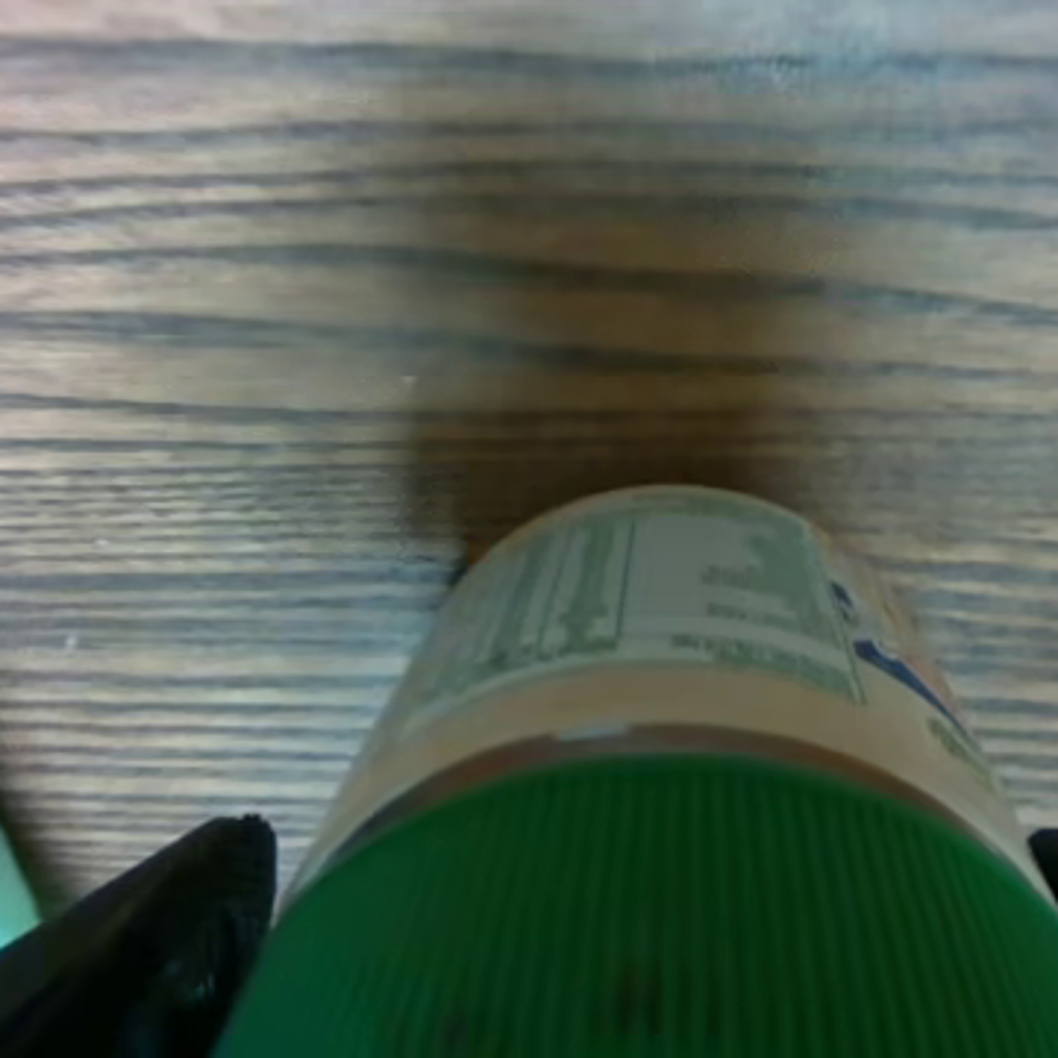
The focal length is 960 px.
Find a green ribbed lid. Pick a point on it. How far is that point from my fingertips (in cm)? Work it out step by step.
Where the fingertips would meet: pixel (644, 875), depth ≈ 9.5 cm
Green ribbed lid: pixel (639, 906), depth ≈ 5.5 cm
Ahead = object depth − fingertip depth = 5.5 − 9.5 = -4.0 cm
Right of the fingertips ≈ 0.0 cm
Down from the fingertips ≈ -1.3 cm
Straight-line distance = √(ahead² + right² + down²) = √((-4.0)² + 0.0² + (-1.3)²) = 4.2 cm
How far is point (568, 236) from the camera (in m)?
0.110
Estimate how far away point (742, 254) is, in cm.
11.0
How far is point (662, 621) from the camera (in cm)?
8.1
